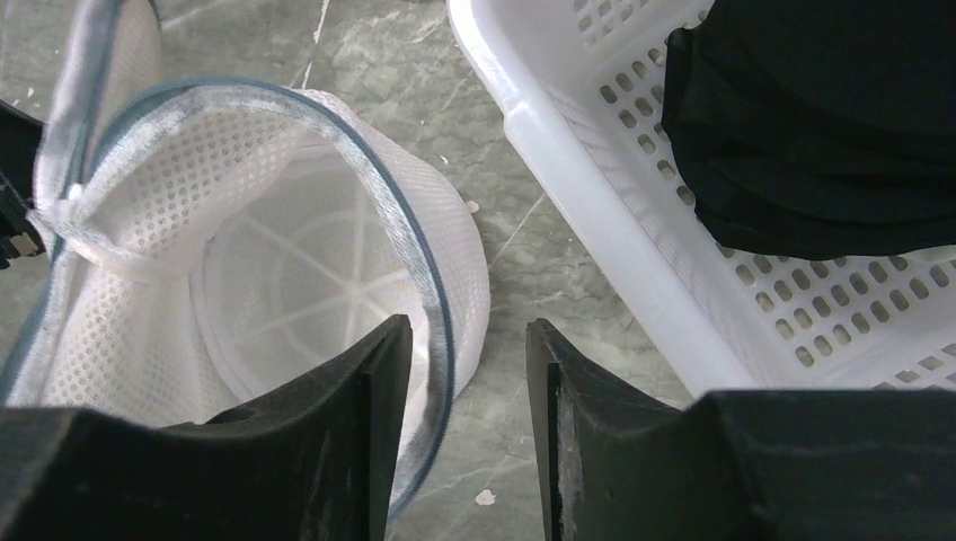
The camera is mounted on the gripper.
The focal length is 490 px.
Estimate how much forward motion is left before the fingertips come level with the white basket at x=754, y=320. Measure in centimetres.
That'd be 5.0 cm.
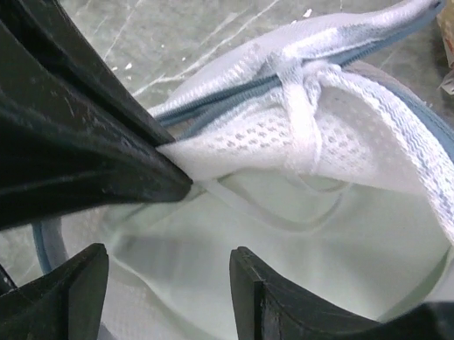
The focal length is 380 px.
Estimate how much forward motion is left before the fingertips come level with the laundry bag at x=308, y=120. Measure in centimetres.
That'd be 0.6 cm.
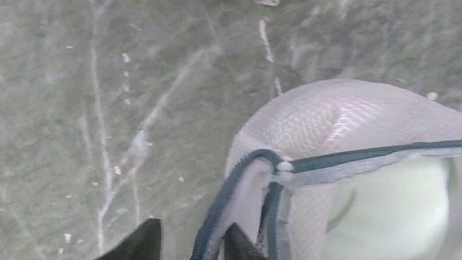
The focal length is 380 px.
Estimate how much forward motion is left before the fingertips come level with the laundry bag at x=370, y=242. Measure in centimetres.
That'd be 4.4 cm.
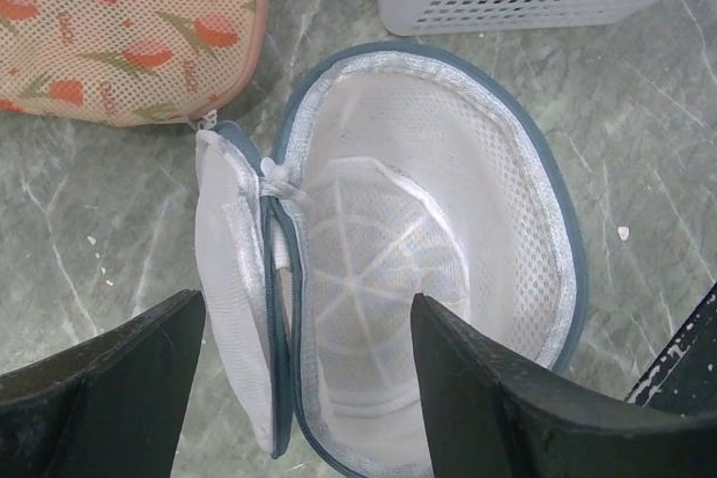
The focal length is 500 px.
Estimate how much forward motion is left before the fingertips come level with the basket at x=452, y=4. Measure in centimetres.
That'd be 23.9 cm.
